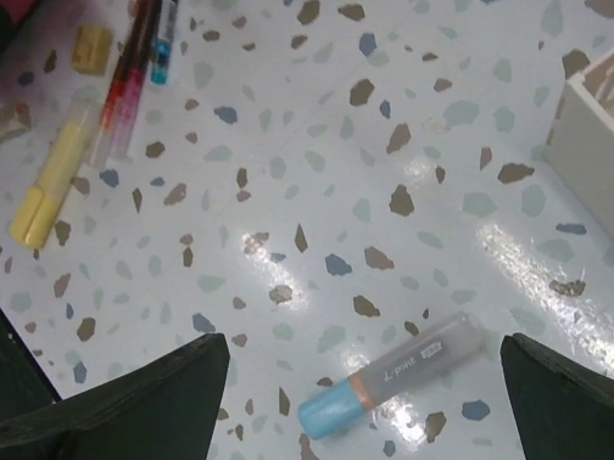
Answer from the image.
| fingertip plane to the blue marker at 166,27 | 28 cm |
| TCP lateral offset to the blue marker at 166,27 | Left: 14 cm |
